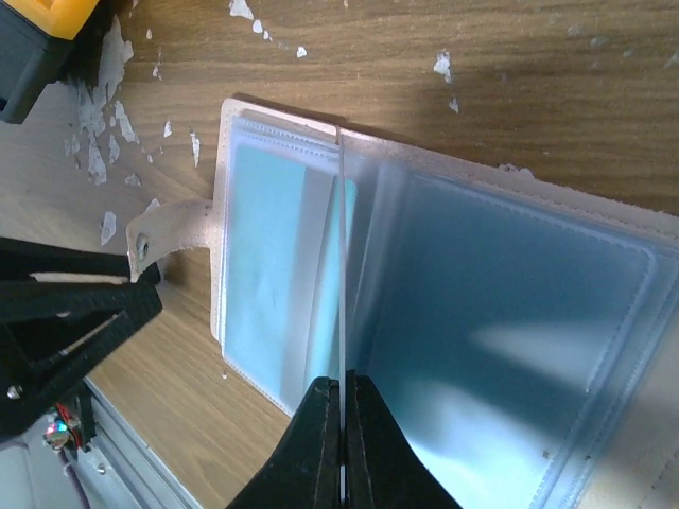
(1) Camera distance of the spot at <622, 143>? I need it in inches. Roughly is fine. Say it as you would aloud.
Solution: Three inches
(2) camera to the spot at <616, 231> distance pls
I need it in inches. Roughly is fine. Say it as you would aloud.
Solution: Three inches
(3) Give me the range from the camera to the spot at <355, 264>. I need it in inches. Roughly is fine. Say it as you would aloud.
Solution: Five inches
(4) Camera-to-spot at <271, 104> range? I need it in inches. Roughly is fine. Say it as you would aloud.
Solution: Six inches
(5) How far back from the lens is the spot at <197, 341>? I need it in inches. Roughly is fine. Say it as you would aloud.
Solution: Eight inches
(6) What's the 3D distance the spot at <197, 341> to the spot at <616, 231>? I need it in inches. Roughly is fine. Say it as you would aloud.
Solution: Seven inches
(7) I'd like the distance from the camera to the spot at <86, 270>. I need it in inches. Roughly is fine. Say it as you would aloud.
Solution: Eight inches
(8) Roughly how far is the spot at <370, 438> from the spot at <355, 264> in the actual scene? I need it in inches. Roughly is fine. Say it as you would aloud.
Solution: Two inches
